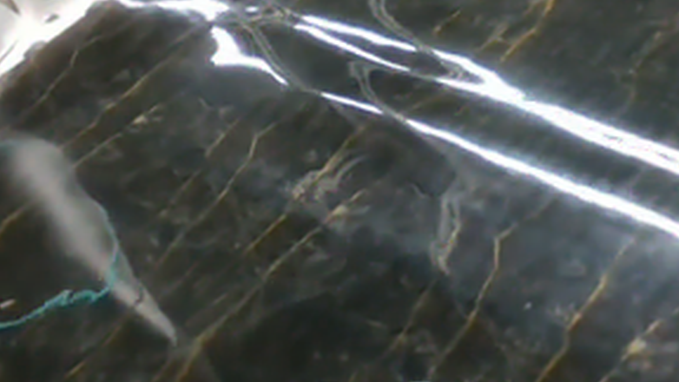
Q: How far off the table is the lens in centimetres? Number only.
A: 31.5
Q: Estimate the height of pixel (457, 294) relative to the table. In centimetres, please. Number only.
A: 0.0
